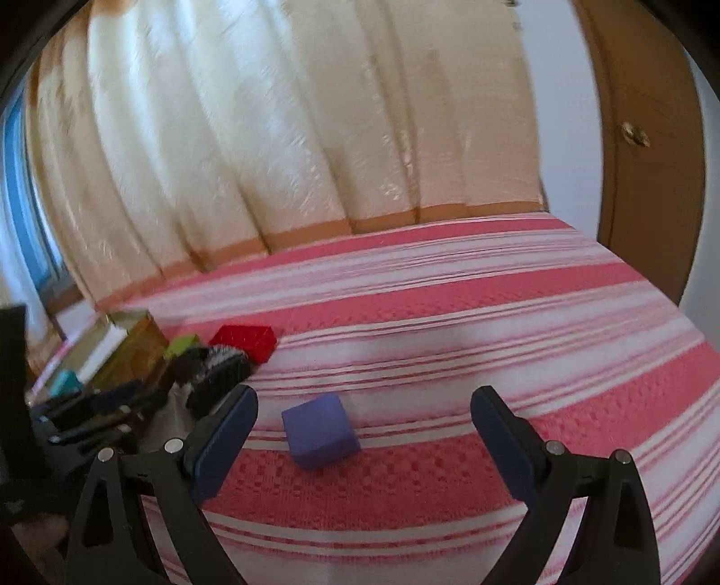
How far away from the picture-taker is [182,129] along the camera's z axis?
290 mm

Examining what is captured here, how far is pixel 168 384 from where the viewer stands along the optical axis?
0.18 meters

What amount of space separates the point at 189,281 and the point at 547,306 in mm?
562

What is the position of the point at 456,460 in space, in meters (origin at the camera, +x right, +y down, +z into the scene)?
(0.053, 0.086, 0.136)

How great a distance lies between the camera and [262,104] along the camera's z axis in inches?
11.89

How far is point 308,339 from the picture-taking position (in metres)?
0.25

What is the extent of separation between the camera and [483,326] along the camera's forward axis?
0.22m

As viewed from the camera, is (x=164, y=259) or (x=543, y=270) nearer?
(x=543, y=270)

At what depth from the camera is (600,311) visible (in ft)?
0.65

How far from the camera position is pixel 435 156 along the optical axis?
36.4 centimetres

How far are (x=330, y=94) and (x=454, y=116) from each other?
0.19 metres

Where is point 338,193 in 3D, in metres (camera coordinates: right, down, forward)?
(-0.040, -0.183, 0.407)

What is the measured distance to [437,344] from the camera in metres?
0.21

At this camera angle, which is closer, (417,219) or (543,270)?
(543,270)

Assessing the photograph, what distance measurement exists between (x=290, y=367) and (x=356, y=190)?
12.08 inches

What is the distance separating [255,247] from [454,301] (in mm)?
351

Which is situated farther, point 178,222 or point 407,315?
point 178,222
